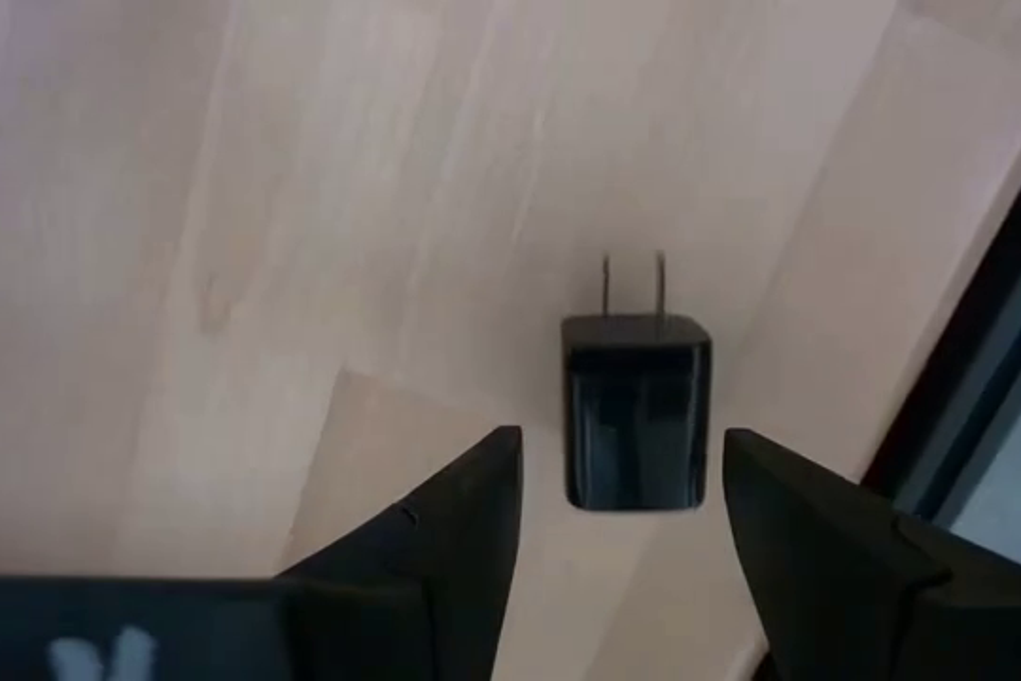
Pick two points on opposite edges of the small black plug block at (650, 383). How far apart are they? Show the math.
Real span ≈ 3.1 cm
Opposite edges: (564, 383), (709, 383)
Span in the image = 709 − 564 = 145 px
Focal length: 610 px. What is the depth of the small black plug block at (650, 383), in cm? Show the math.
Depth = focal length × real span ÷ span in the image = 610 × 3.1 ÷ 145 = 13.0 cm
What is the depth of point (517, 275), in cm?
15.4
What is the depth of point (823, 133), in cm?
14.7
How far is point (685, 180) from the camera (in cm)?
14.9
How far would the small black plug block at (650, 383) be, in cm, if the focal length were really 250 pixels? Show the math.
Depth = focal length × real span ÷ span in the image = 250 × 3.1 ÷ 145 = 5.3 cm
